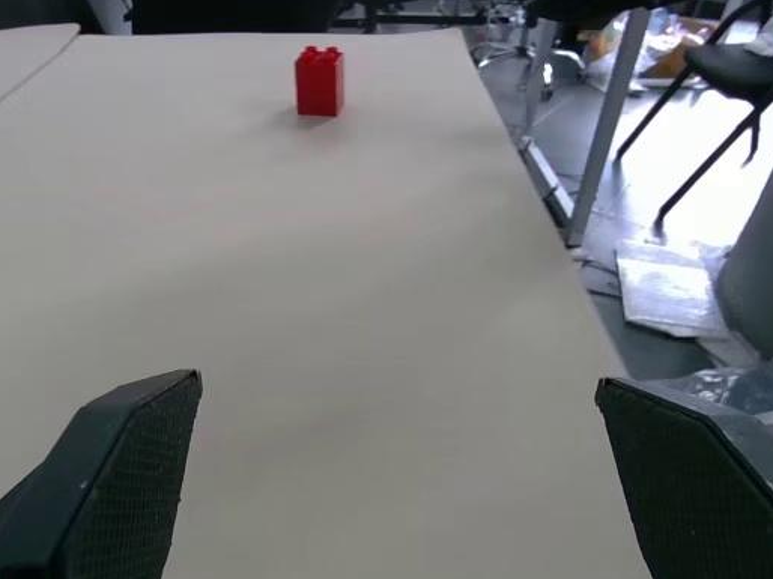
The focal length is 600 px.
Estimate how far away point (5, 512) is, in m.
0.06
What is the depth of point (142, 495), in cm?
7.5
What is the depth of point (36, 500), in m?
0.06
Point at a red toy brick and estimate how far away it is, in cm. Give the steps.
Position in the image: (321, 78)
Edges: (295, 81), (342, 81)
Size in pixels = 342 - 295 = 47 px
Actual size ≈ 3.7 cm
Distance from the camera = focal length × actual size / size in pixels = 600 × 3.7 / 47 = 47.2 cm
